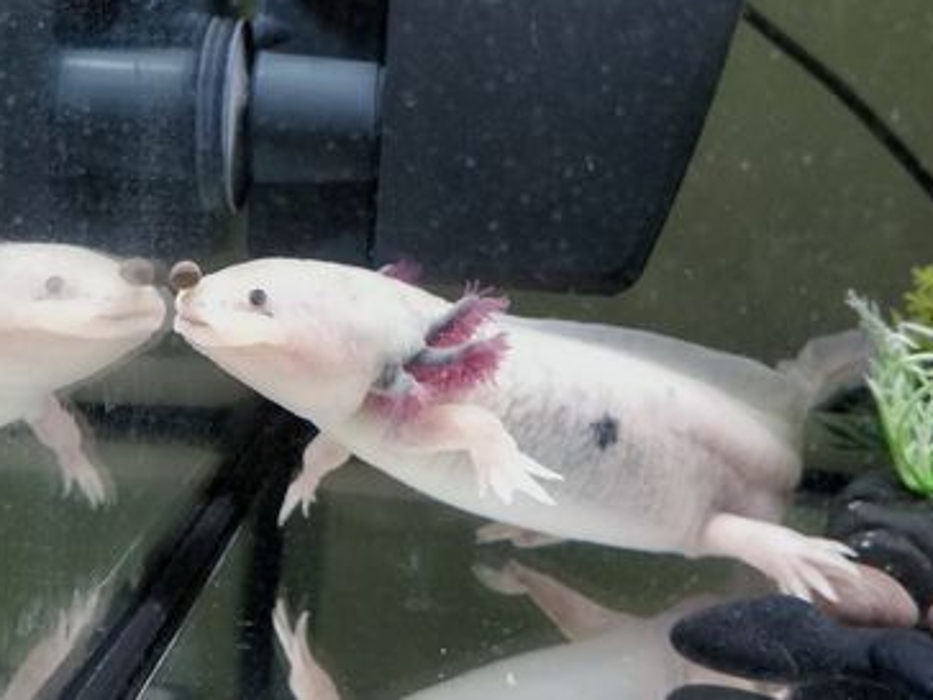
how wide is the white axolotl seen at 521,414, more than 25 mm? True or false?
true

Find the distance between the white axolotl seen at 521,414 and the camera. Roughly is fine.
435 mm

